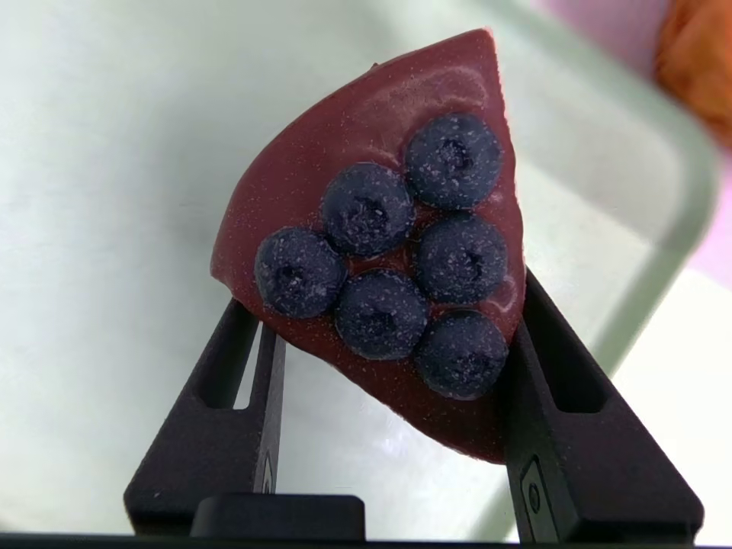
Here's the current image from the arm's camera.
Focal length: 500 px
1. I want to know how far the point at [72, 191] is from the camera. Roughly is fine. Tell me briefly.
168 mm from the camera.
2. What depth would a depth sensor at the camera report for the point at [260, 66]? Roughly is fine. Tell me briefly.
It's roughly 172 mm from the lens.
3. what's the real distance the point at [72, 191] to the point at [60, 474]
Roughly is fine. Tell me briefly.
My estimate is 107 mm.
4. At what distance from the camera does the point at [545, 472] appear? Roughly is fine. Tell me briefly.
The point at [545, 472] sits about 81 mm away.
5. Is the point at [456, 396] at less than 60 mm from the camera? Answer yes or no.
no
